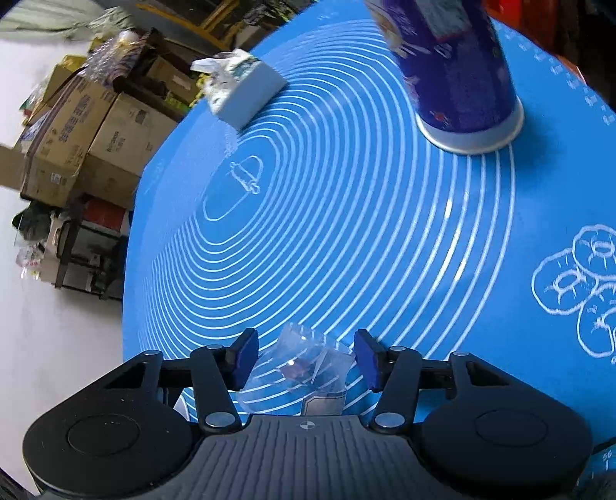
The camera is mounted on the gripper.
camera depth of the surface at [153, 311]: 35.5 centimeters.
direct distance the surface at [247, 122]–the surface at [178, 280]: 21.2 centimeters.
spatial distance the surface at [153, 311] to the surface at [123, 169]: 77.5 centimeters.
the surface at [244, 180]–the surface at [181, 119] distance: 117.8 centimeters.
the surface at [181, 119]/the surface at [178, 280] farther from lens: The surface at [181, 119].
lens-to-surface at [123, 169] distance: 83.2 centimeters.
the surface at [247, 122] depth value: 31.9 centimeters.
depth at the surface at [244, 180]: 29.0 centimeters.
